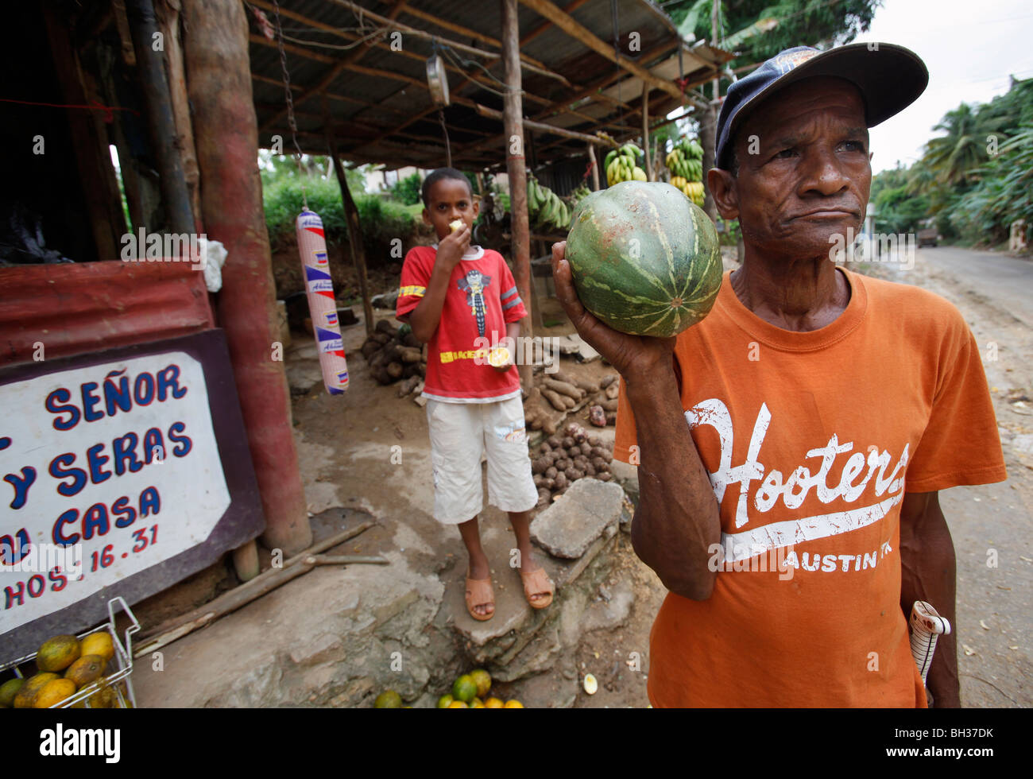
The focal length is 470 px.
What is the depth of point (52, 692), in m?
1.908
